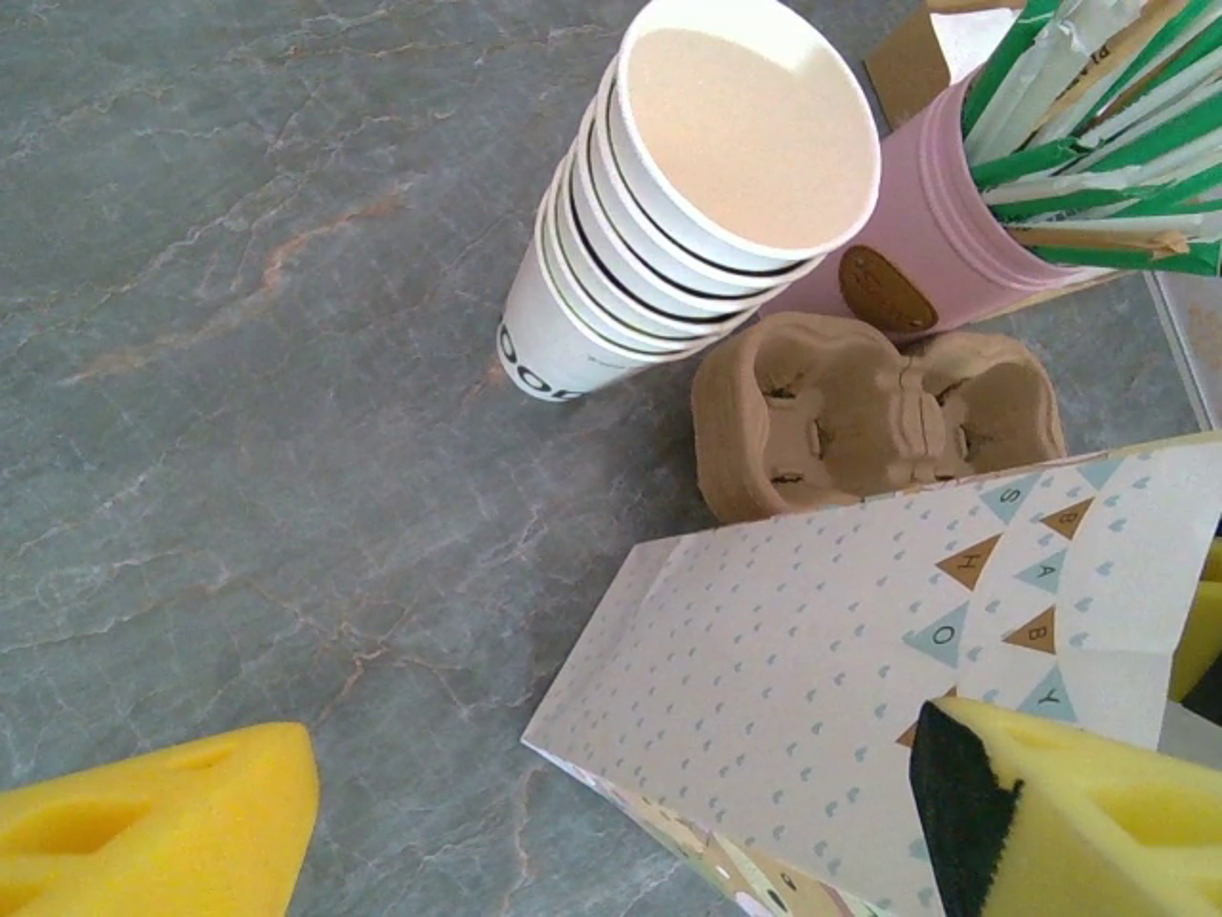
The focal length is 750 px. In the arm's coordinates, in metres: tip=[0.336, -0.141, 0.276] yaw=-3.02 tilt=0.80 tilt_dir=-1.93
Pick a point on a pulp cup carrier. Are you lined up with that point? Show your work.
Pulp cup carrier: at (869, 411)
Spot straight below the gripper: (362, 670)
Error right in the image ≈ 0.231 m
Error up in the image ≈ 0.123 m
Image right, in the arm's axes = (cos(yaw), sin(yaw)) = (cos(-3.02), sin(-3.02)) = (-0.993, -0.121)
Image up, in the arm's axes = (-sin(yaw), cos(yaw)) = (0.121, -0.993)
Move = error right × image right + error up × image up = 0.231 × (-0.993, -0.121) + 0.123 × (0.121, -0.993) = (-0.214, -0.150) m
Goal = tip + move = (0.336, -0.141) + (-0.214, -0.150) = (0.122, -0.291) m
Length of the move = √((-0.214)² + (-0.150)²) = 0.261 m
Lined up (within 0.02 m)? 0.261 ≥ 0.02, so no
